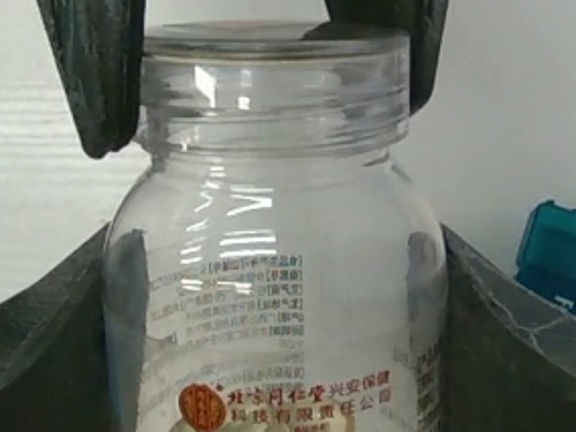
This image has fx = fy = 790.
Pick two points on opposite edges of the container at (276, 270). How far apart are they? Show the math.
Physical size ≈ 4.7 cm
Edges: (106, 326), (443, 326)
Apparent size = 443 - 106 = 337 px
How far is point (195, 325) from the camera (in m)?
0.097
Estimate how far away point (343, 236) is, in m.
0.097
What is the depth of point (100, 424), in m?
0.110
